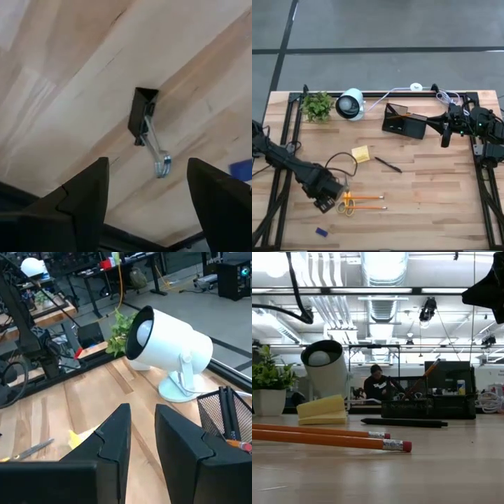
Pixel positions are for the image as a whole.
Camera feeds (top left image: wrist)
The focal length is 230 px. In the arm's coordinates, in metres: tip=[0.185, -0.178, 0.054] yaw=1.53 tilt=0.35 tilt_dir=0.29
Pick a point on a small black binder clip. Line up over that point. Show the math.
Small black binder clip: at (143, 122)
Spot straight below the gripper: (136, 113)
Error right in the picture ≈ 0.004 m
Error up in the picture ≈ -0.005 m
Picture right, in the arm's axes = (cos(yaw), sin(yaw)) = (cos(1.53), sin(1.53)) = (0.041, 0.999)
Picture up, in the arm's axes = (-sin(yaw), cos(yaw)) = (-0.999, 0.041)
Move = error right × picture right + error up × picture up = 0.004 × (0.041, 0.999) + (-0.005) × (-0.999, 0.041) = (0.005, 0.004) m
New position = tip + move = (0.185, -0.178) + (0.005, 0.004) = (0.190, -0.174) m
Length of the move = √(0.005² + 0.004²) = 0.006 m
Lined up before the move (within 0.02 m)? 0.006 < 0.02, so yes
